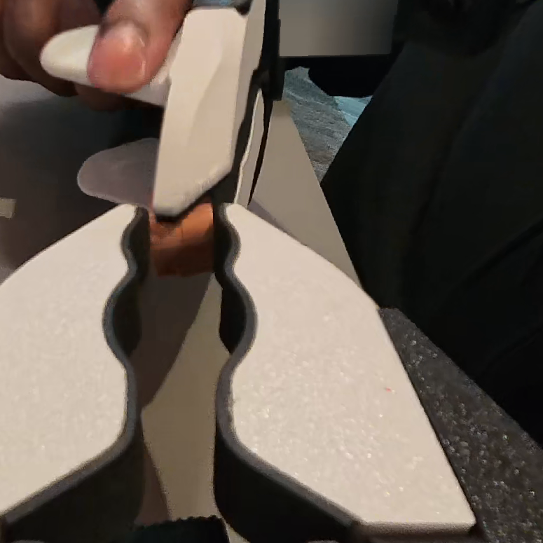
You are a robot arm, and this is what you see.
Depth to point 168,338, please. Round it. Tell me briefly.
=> Seen from the camera, point 168,338 lies at a depth of 0.22 m.
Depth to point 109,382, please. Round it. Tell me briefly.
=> Seen from the camera, point 109,382 lies at a depth of 0.08 m.
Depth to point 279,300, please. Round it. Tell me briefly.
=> Seen from the camera, point 279,300 lies at a depth of 0.10 m.
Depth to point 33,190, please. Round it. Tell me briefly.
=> Seen from the camera, point 33,190 lies at a depth of 0.22 m.
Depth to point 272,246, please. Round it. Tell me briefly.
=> Seen from the camera, point 272,246 lies at a depth of 0.11 m.
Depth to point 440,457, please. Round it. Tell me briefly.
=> Seen from the camera, point 440,457 lies at a depth of 0.07 m.
